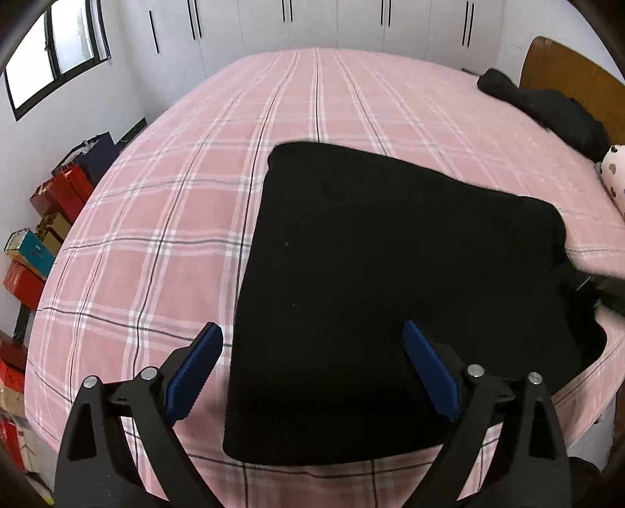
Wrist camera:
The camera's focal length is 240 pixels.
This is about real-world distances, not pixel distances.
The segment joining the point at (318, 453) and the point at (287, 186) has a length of twenty-three centimetres.
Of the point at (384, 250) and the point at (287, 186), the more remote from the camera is the point at (287, 186).
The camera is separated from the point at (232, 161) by twenty-eight centimetres.
